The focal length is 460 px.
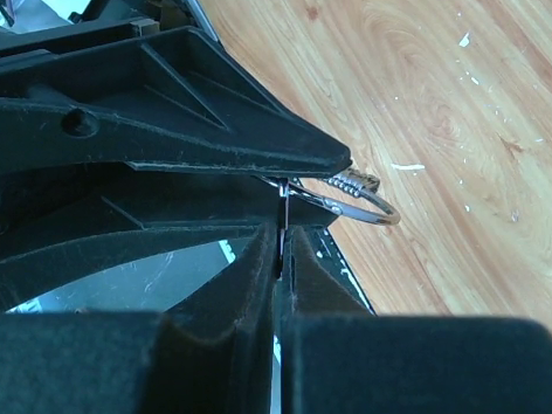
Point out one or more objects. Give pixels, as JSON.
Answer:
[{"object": "ring", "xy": [370, 205]}]

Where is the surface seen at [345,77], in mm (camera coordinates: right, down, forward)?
(77, -143, 492)

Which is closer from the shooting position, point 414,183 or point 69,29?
point 69,29

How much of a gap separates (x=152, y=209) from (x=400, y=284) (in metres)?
0.36

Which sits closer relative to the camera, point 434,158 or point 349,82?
point 434,158

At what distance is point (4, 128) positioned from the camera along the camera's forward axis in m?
0.12

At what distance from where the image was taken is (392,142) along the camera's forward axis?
1.541ft

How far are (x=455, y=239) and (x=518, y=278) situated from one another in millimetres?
67

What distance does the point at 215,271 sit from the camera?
0.57 meters

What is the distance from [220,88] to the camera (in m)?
0.17

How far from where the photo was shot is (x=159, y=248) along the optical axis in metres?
0.16

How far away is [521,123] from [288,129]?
352mm

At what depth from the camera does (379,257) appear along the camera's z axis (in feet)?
1.57

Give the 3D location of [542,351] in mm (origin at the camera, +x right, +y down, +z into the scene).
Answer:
(19, 10, 32)

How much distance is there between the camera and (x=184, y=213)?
156 mm

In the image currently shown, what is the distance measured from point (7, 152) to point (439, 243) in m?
0.41

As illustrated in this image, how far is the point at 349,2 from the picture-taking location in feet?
1.60

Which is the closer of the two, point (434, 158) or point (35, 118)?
point (35, 118)
